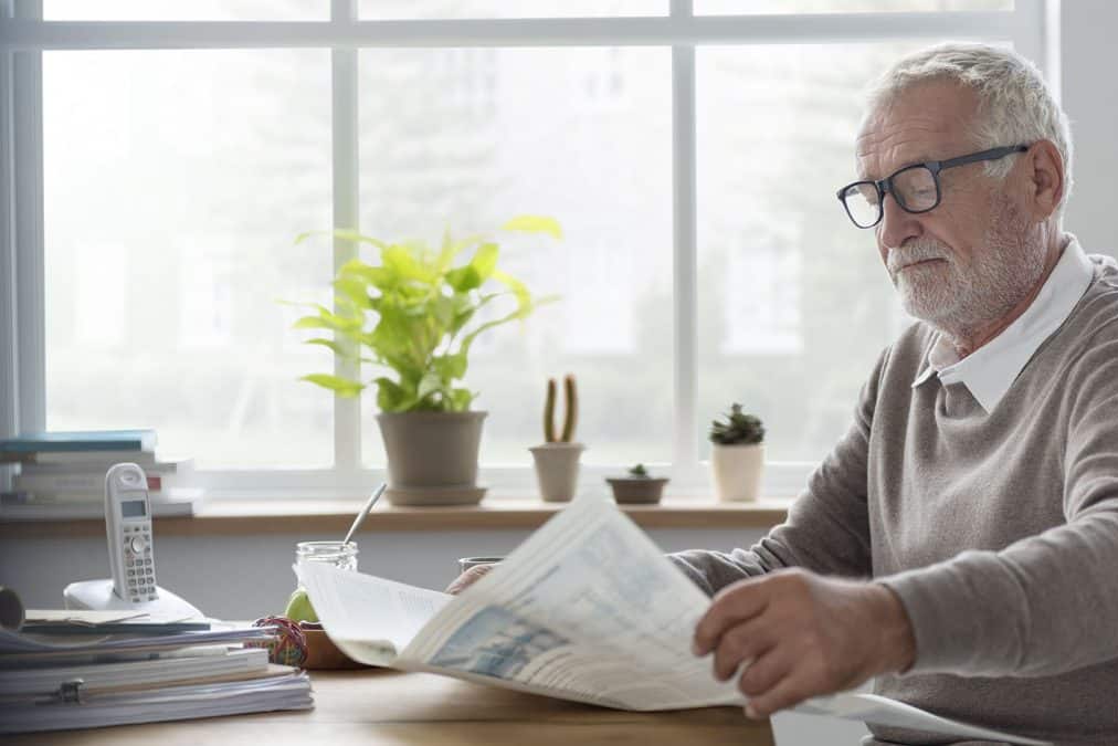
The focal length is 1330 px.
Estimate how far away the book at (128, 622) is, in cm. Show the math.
Opposite edges: (24, 622), (215, 622)
Physical span ≈ 16.7 cm
Apparent span = 215 - 24 = 191 px
Distance = focal length * physical span / apparent span = 1330 * 16.7 / 191 = 116.3 cm
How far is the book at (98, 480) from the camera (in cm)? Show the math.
Opposite edges: (12, 482), (178, 479)
Physical span ≈ 32.0 cm
Apparent span = sqrt((178 - 12)^2 + (482 - 479)^2) = 166 px
Distance = focal length * physical span / apparent span = 1330 * 32.0 / 166 = 256.4 cm
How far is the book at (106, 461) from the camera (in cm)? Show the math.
Opposite edges: (0, 462), (190, 463)
Physical span ≈ 36.5 cm
Apparent span = sqrt((190 - 0)^2 + (463 - 462)^2) = 190 px
Distance = focal length * physical span / apparent span = 1330 * 36.5 / 190 = 255.5 cm
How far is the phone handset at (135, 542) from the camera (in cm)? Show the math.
Opposite edges: (123, 462), (135, 604)
Physical span ≈ 17.1 cm
Apparent span = sqrt((135 - 123)^2 + (604 - 462)^2) = 143 px
Distance = focal length * physical span / apparent span = 1330 * 17.1 / 143 = 159.0 cm
